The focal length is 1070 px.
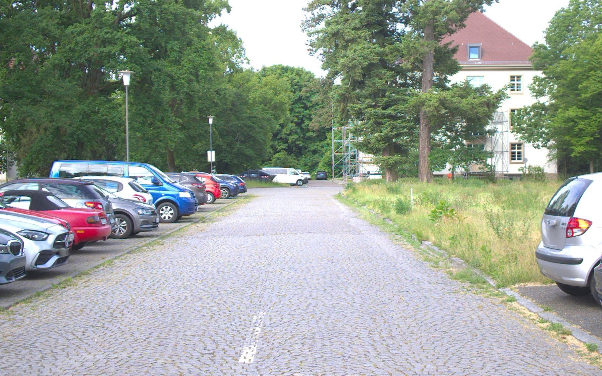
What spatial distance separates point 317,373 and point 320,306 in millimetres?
4019

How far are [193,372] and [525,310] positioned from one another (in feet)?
17.5

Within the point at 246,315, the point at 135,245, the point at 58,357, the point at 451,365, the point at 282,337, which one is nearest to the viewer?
the point at 451,365

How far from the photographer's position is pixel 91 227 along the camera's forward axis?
2052cm

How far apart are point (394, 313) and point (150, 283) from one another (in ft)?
15.4

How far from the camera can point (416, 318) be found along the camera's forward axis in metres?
11.2

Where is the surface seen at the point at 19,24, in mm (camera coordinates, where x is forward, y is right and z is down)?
(72456, -18820, -10700)

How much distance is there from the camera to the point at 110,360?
8.85m

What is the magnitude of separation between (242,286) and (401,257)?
550 centimetres

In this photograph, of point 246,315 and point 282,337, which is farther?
point 246,315

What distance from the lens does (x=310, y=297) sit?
12.8m

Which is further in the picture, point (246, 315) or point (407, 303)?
point (407, 303)

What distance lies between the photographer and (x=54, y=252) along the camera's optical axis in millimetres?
15940

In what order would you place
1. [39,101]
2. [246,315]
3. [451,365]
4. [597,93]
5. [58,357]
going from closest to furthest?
[451,365], [58,357], [246,315], [39,101], [597,93]

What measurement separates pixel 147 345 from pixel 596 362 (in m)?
3.89

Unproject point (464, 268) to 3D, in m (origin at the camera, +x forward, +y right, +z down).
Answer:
(17.34, 2.67, 1.36)

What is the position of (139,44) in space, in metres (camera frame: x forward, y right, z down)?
(79.11, -11.75, -10.18)

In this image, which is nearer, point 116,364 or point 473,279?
point 116,364

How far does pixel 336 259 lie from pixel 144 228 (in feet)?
29.8

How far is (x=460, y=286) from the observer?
14442 millimetres

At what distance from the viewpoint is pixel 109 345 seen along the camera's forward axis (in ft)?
31.6

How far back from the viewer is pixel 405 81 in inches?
3007

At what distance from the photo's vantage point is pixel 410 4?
77.4 m
